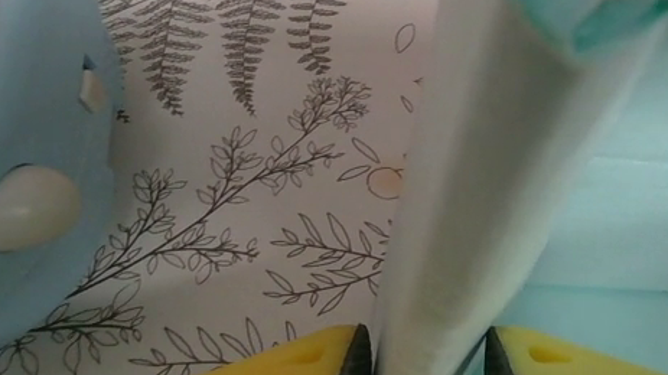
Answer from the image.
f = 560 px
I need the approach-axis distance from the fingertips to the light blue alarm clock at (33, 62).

1.8 centimetres

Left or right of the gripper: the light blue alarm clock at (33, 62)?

left

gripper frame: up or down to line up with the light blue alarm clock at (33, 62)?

up

